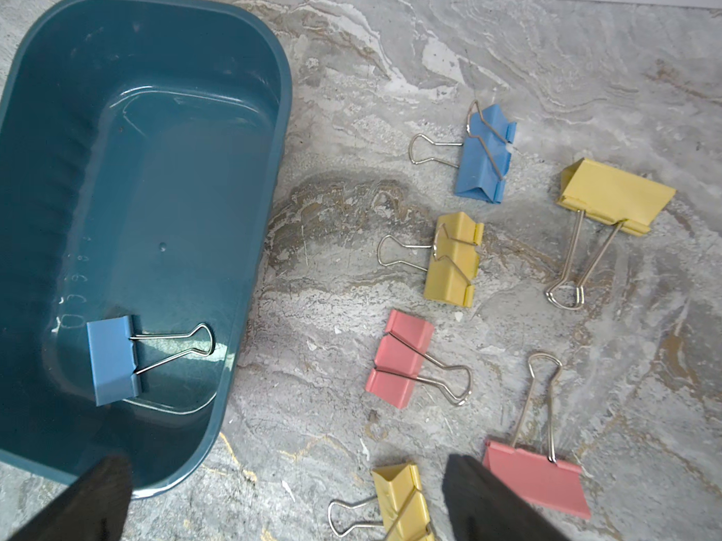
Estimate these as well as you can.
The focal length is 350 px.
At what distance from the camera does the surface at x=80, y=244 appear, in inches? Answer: 8.3in
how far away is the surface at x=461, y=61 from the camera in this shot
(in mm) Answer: 258mm
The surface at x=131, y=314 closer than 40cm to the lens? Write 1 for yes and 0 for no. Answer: 1
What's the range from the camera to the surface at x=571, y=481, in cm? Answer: 22.4cm
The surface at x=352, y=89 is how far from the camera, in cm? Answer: 24.9cm
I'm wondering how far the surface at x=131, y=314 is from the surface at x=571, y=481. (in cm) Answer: 28.7cm
